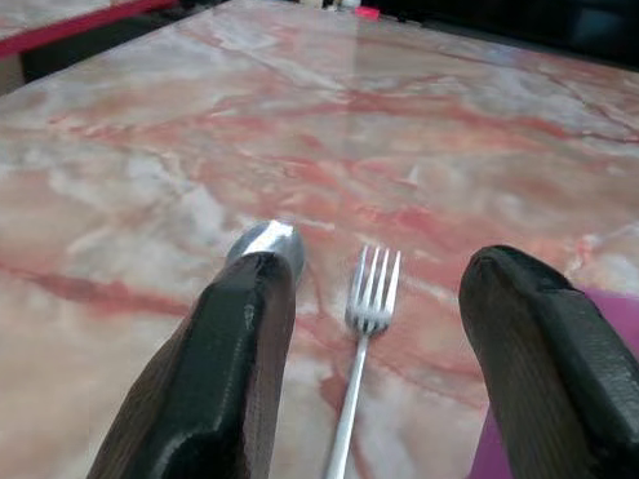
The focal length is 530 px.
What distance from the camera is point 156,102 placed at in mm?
455

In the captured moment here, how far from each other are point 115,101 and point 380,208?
0.252m

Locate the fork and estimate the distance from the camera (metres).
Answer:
(358, 373), 0.233 metres

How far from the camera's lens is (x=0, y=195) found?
1.035 feet

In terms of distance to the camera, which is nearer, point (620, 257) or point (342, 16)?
point (620, 257)

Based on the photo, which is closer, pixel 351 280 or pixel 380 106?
pixel 351 280

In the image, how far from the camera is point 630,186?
1.450 feet

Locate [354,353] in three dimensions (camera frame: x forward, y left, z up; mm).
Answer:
(244, -17, -53)

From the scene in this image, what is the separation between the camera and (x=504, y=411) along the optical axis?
0.083 metres

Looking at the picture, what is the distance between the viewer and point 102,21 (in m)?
0.713

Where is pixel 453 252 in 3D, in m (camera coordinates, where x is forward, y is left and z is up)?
(0.322, -0.084, -0.008)

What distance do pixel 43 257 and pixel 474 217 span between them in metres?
0.265

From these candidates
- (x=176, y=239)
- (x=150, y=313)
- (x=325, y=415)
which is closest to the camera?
(x=325, y=415)

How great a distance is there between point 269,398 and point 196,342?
15mm

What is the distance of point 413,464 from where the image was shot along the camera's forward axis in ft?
0.661

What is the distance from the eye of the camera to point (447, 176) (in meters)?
0.408

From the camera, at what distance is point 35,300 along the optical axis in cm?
24.9

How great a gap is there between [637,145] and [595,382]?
0.572 meters
